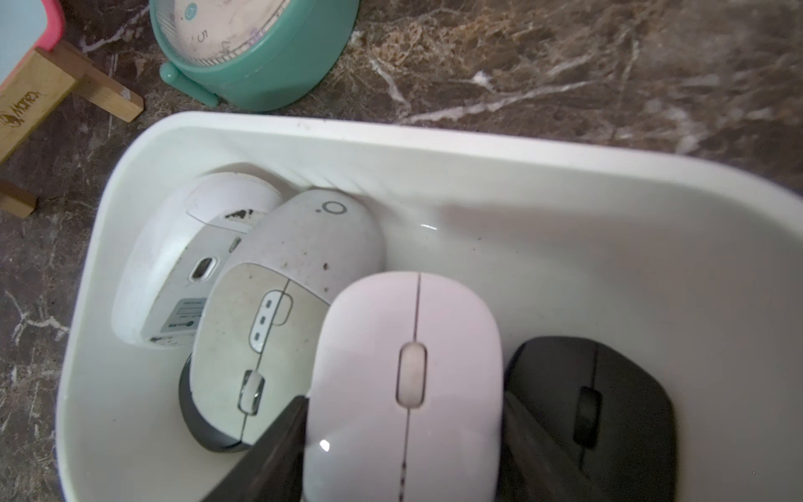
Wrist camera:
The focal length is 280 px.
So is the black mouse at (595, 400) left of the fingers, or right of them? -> right
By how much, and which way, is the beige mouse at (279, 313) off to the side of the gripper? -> 4.6 cm to the left
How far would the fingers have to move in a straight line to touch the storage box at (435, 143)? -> roughly 8.1 cm
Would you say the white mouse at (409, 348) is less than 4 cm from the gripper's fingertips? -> yes
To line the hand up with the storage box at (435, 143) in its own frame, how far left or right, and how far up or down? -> 1.0 cm to the right, 7.8 cm up
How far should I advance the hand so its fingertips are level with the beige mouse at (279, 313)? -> roughly 2.2 cm
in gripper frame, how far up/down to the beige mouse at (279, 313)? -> 2.1 cm up
